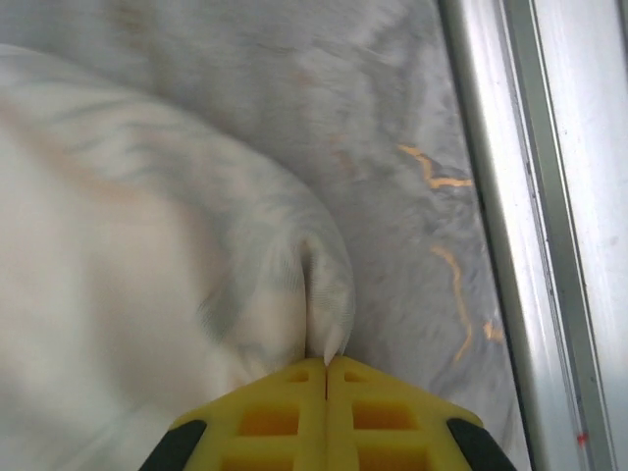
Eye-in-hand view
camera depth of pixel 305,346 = 10.5 cm
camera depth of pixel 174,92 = 11.2 cm
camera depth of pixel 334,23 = 10.6 cm
